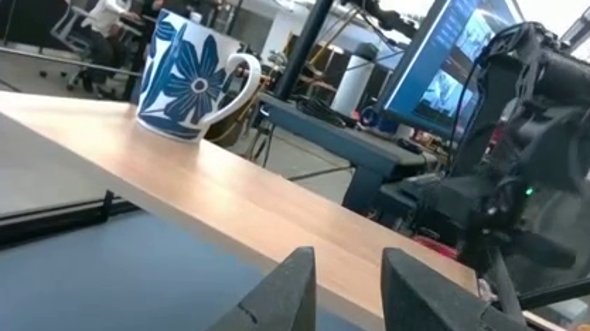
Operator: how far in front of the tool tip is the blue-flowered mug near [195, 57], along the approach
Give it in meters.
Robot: 0.34 m
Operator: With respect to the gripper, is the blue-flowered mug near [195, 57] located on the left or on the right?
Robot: left
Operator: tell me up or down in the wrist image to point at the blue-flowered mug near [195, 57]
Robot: up
